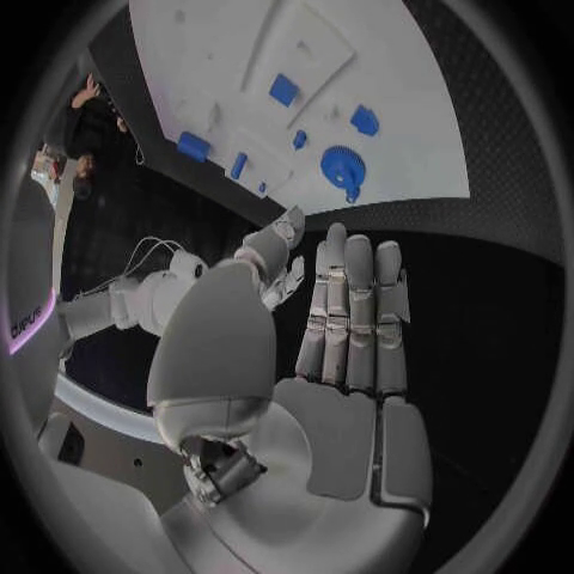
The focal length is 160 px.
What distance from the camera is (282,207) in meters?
0.419

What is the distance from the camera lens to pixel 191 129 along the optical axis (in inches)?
8.10

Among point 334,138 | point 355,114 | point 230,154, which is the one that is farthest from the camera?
point 230,154

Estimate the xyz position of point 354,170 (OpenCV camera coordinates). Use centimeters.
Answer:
(8.1, -11.7, 17.1)

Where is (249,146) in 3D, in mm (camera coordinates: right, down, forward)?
(-64, -182, 218)

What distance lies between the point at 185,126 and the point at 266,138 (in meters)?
0.164

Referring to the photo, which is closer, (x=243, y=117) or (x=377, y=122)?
(x=377, y=122)

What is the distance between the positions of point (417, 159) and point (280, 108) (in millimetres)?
155

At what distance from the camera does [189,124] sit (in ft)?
0.633

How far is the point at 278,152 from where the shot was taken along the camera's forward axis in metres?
0.212

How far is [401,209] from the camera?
0.680 ft

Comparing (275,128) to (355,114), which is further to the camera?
(275,128)

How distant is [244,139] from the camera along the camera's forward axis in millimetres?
205

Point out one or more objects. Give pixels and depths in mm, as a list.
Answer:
- gear (342, 166): 169 mm

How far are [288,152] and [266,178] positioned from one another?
91 millimetres

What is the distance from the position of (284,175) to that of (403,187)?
194 mm

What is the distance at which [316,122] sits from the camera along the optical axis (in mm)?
142

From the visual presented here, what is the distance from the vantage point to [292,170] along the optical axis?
0.243m
